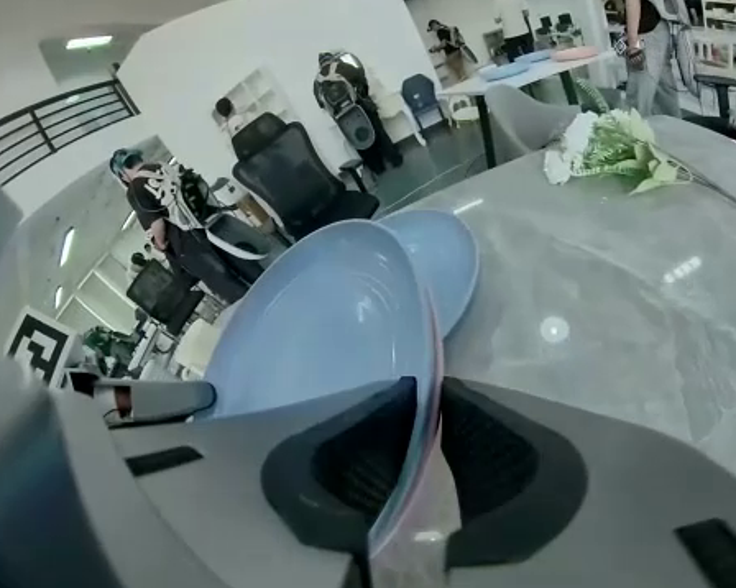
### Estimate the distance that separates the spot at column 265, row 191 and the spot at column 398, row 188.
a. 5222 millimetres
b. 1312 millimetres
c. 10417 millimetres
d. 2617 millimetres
b

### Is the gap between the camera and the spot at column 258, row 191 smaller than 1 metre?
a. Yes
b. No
b

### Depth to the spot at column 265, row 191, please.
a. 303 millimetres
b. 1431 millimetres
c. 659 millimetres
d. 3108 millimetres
b

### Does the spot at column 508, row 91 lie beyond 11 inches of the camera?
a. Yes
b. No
a

